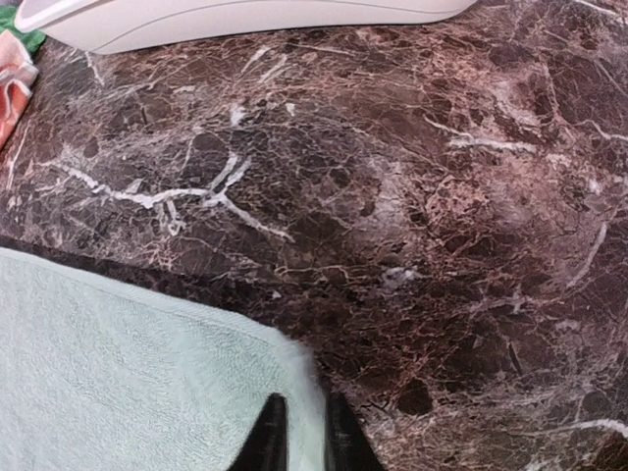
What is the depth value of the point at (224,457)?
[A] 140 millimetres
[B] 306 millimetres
A
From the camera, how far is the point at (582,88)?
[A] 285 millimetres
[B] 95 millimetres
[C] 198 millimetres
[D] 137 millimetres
D
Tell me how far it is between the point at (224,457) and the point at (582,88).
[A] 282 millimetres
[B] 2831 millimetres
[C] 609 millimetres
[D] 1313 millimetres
A
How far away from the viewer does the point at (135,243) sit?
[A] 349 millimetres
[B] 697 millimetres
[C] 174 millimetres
C
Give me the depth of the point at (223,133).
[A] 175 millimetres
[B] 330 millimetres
A
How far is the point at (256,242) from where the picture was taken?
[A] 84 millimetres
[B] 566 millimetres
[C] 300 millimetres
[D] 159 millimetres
D
